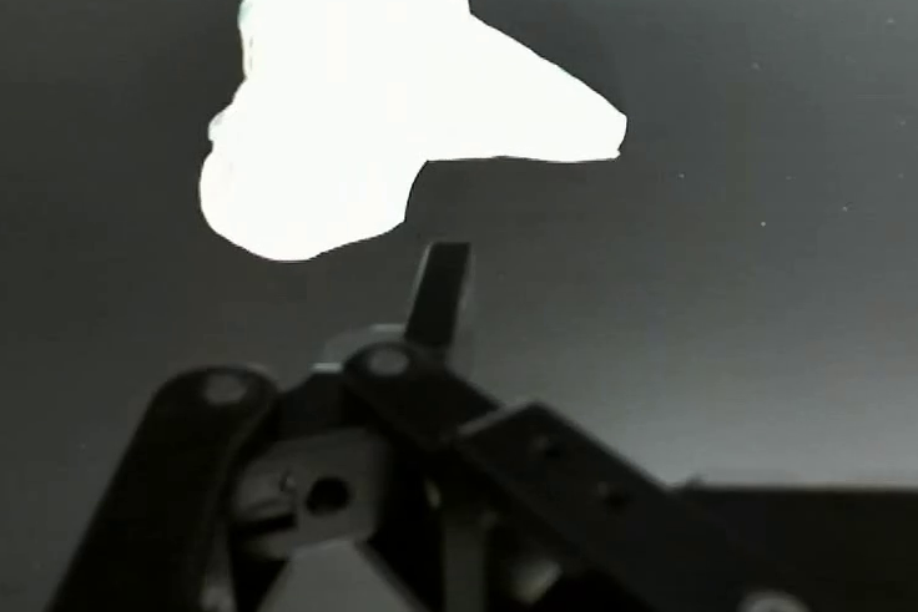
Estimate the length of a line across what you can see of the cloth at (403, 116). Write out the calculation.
Real size ≈ 18.2 cm
Edges: (243, 78), (592, 161)
Size in pixels = sqrt((592 - 243)^2 + (161 - 78)^2) = 359 px
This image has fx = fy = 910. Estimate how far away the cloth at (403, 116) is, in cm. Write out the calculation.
Distance = focal length * real size / size in pixels = 910 * 18.2 / 359 = 46.1 cm
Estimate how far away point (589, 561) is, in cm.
7.7
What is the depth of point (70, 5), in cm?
45.6
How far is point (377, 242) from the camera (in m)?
0.518
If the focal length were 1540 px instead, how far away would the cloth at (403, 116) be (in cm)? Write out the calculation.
Distance = focal length * real size / size in pixels = 1540 * 18.2 / 359 = 78.1 cm
